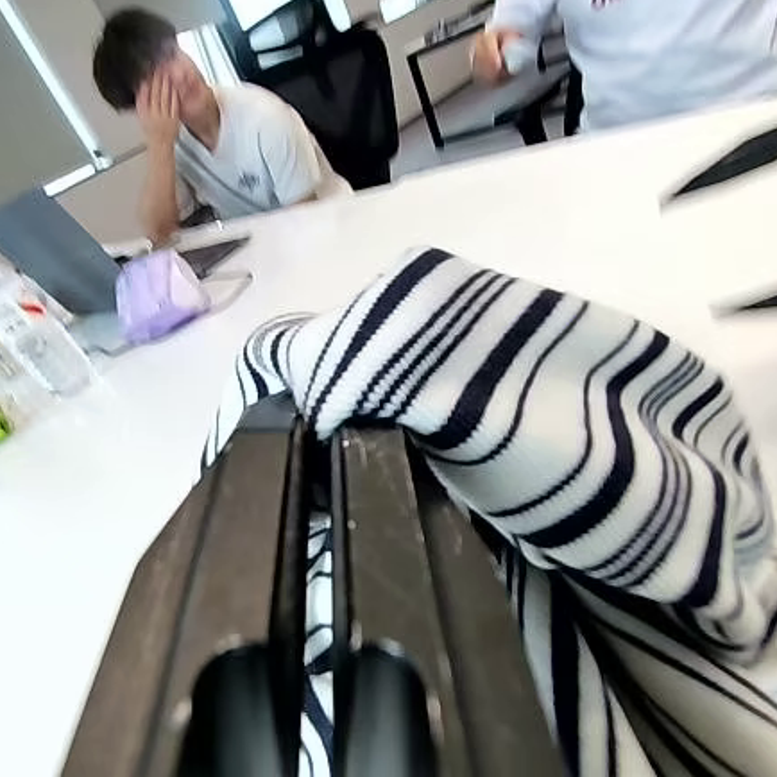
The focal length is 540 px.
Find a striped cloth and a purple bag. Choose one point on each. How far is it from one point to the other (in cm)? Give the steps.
Striped cloth: pixel (546, 421), depth: about 8.5 cm
Purple bag: pixel (158, 290), depth: about 71.9 cm
Difference in the image plane: about 29.7 cm
Depth difference = 71.9 - 8.5 = 63.4 cm
Distance = sqrt(difference in the image plane^2 + depth difference^2) = sqrt(29.7^2 + 63.4^2) = 70.0 cm
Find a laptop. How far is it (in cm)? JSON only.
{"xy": [76, 247], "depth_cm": 83.1}
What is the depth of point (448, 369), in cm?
8.0
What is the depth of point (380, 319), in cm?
8.1
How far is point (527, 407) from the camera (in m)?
0.084
